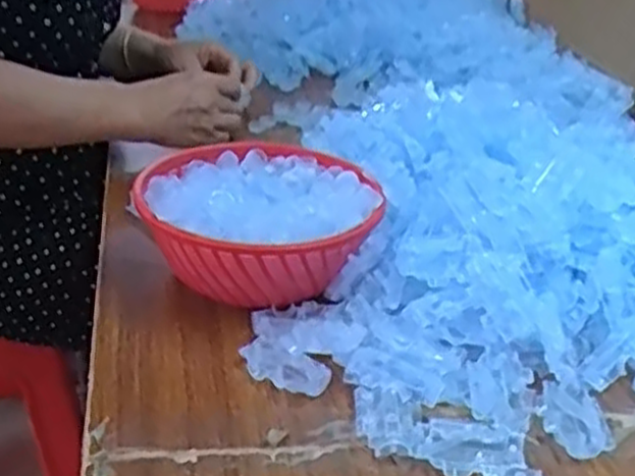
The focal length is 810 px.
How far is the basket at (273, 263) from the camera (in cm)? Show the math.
Edges: (131, 205), (386, 205)
Real size ~ 21.9 cm
Size in pixels = 386 - 131 = 255 px
Distance = focal length * real size / size in pixels = 810 * 21.9 / 255 = 69.6 cm
